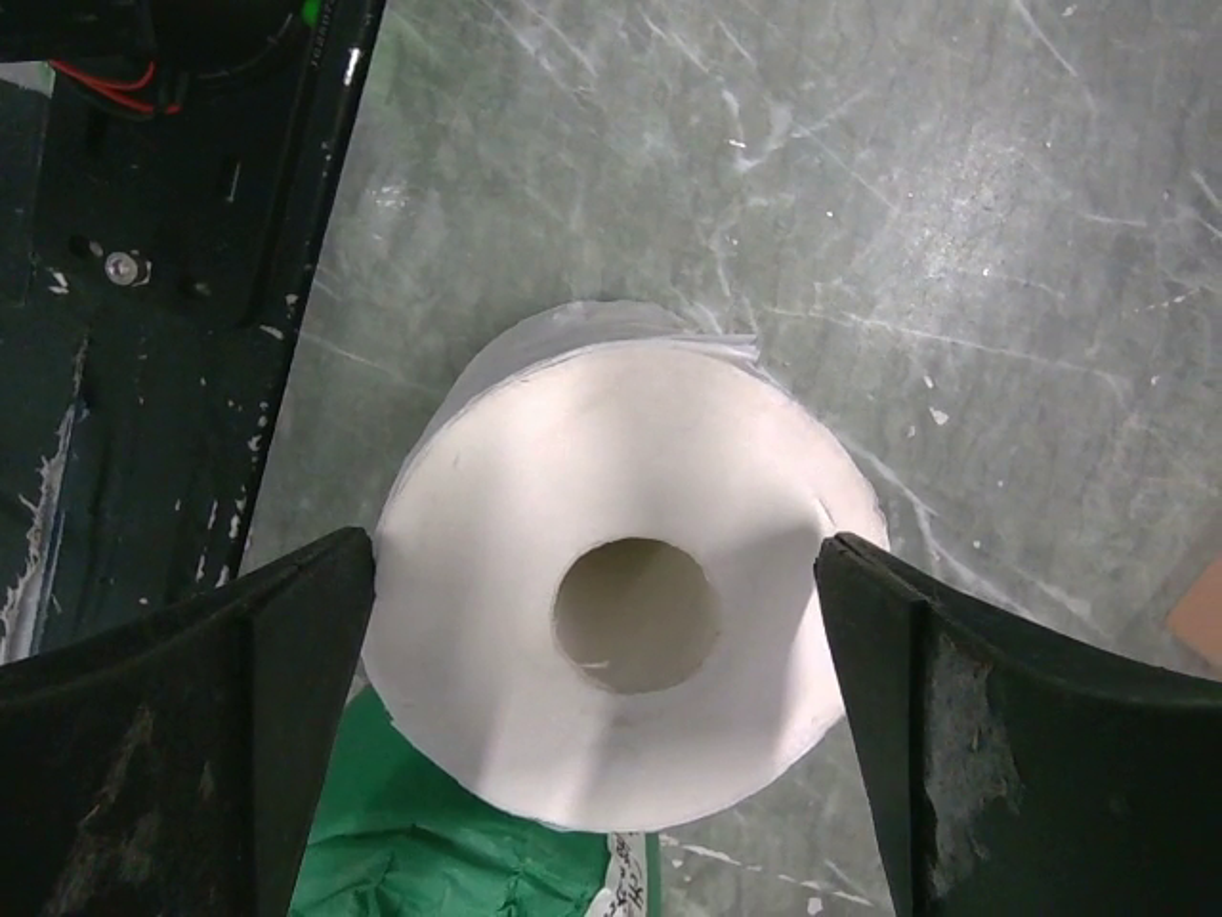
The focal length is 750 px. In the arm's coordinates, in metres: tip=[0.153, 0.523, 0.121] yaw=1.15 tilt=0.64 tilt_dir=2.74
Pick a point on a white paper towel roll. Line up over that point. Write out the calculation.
White paper towel roll: at (596, 640)
Going straight down, the gripper lands at: (609, 537)
Gap right in the image ≈ -0.003 m
Gap up in the image ≈ -0.023 m
Image right, in the arm's axes = (cos(yaw), sin(yaw)) = (cos(1.15), sin(1.15)) = (0.408, 0.913)
Image up, in the arm's axes = (-sin(yaw), cos(yaw)) = (-0.913, 0.408)
Move = gap right × image right + gap up × image up = -0.003 × (0.408, 0.913) + (-0.023) × (-0.913, 0.408) = (0.020, -0.012) m
Goal = tip + move = (0.153, 0.523) + (0.020, -0.012) = (0.173, 0.511) m
Length of the move = √(0.020² + (-0.012)²) = 0.023 m
Already lined up (within 0.02 m)? 0.023 ≥ 0.02, so no
